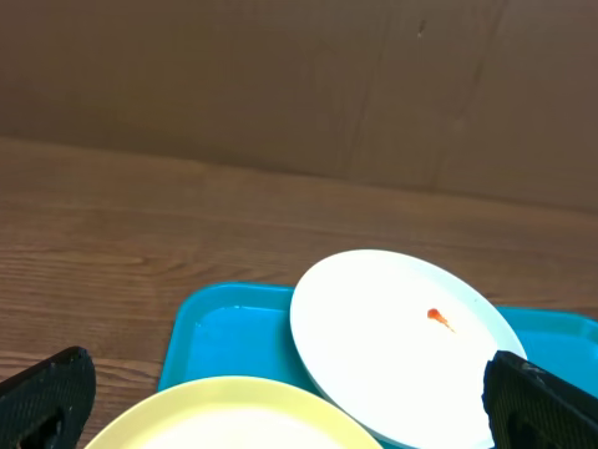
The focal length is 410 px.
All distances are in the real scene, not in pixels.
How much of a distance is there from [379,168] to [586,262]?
0.989 ft

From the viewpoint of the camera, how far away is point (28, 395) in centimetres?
7.1

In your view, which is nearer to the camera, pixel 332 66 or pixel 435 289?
pixel 435 289

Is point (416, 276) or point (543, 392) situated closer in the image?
point (543, 392)

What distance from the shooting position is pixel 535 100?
0.583 metres

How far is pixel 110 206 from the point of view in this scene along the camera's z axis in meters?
0.453

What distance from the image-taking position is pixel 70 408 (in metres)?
0.084

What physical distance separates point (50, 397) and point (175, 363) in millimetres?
207

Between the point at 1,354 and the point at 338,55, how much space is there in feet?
1.578

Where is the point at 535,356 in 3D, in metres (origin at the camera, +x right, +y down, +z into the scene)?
(0.207, 0.115, 0.357)

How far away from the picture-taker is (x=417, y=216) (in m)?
0.565

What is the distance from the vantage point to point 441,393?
299 mm

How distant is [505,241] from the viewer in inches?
21.52

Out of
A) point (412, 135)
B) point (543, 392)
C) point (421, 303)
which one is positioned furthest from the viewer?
point (412, 135)

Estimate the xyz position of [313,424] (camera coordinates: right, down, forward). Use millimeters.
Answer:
(8, 119, 241)

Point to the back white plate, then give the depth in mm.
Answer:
[400,331], 347 mm

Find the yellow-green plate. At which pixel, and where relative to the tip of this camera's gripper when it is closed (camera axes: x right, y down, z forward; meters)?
(232, 418), offset (-0.036, 0.079, 0.139)

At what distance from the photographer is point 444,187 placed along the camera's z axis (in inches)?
25.75

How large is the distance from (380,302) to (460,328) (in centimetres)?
7.0
